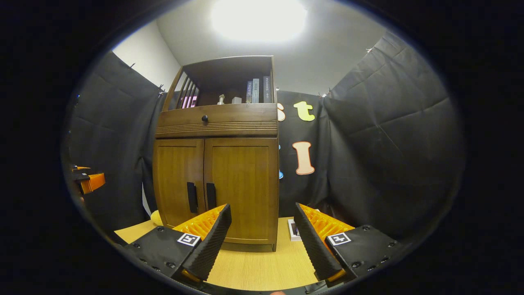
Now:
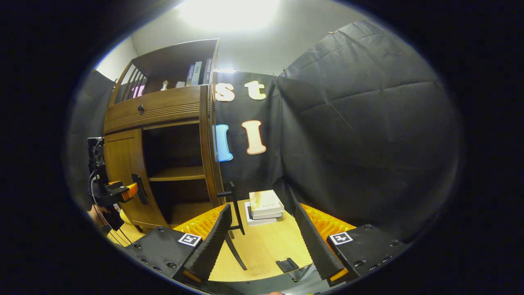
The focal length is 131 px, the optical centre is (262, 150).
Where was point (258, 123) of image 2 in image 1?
[308, 144]
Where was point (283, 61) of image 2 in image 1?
[326, 81]
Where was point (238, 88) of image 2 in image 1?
[288, 108]
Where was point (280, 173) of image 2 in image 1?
[324, 194]
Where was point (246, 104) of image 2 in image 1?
[296, 125]
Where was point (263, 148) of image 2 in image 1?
[312, 169]
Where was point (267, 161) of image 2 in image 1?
[313, 182]
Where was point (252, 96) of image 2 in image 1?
[301, 117]
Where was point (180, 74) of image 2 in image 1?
[234, 89]
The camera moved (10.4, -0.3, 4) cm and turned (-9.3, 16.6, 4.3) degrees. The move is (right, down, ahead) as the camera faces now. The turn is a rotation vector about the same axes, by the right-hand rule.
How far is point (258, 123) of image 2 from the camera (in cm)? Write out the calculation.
Same point in image 1: (308, 144)
Lens distortion: small
Without the rotation = (308, 144) rotated by (9.3, -16.6, -4.3) degrees = (267, 121)
Disparity in x = 267 - 258 = 9 px, too small to triangulate
Depth ≈ 119.3 cm
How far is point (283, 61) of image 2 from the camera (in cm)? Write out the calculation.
Same point in image 1: (326, 81)
Lens distortion: too large to triangulate
Depth ≈ 135.5 cm
